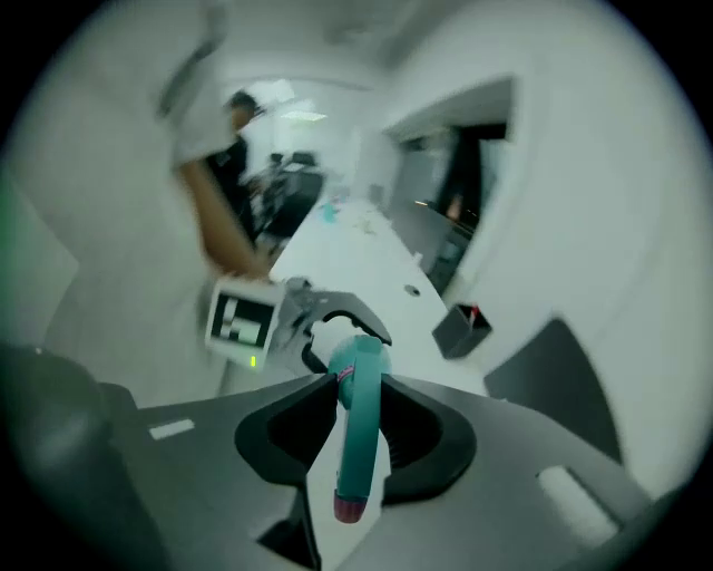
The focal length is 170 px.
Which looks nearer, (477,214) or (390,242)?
(390,242)

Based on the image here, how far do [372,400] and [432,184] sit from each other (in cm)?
173.0

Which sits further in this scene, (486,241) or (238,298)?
(486,241)

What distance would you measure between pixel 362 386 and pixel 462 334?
0.34 meters

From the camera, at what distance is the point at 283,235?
1.51 metres

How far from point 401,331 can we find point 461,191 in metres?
1.35

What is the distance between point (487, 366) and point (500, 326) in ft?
0.54

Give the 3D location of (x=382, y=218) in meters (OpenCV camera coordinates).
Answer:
(0.211, -0.573, 1.312)

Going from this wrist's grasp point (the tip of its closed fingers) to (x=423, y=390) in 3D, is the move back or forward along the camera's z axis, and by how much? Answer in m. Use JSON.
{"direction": "back", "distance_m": 0.031}

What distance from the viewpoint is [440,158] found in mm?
1140

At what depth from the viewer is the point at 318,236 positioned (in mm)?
751

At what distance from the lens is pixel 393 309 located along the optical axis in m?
0.48

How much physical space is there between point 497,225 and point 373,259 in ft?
1.68

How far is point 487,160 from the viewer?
897mm

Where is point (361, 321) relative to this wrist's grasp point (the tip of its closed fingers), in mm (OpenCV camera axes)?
(12, -13, 86)

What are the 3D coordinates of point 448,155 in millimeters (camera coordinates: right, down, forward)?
(693, -1003, 986)

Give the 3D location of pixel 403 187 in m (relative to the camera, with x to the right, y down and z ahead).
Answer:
(0.601, -1.282, 1.929)

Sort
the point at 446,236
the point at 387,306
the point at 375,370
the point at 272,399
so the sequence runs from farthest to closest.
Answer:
1. the point at 446,236
2. the point at 387,306
3. the point at 375,370
4. the point at 272,399

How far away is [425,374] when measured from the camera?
13.26 inches

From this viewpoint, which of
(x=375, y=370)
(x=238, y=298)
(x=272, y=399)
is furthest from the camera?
(x=238, y=298)

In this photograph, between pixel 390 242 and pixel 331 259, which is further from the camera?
pixel 390 242

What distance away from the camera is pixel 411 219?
83.0 cm

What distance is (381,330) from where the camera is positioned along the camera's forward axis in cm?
19.6

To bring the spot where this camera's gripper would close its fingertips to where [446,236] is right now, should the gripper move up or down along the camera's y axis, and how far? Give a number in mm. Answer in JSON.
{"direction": "up", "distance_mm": 237}

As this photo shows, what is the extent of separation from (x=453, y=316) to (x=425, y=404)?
36.4 cm

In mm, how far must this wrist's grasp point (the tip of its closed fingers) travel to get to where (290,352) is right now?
101

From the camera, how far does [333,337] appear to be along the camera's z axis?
0.36m
